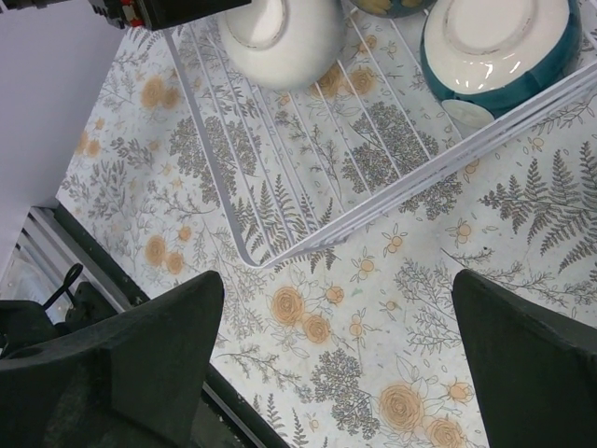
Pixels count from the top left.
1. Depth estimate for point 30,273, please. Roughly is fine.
0.70 m
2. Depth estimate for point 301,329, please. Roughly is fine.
0.41 m
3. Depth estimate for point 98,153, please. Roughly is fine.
0.63 m
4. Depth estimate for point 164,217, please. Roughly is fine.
0.54 m
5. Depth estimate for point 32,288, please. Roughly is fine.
0.69 m
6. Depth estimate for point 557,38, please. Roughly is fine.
0.24 m
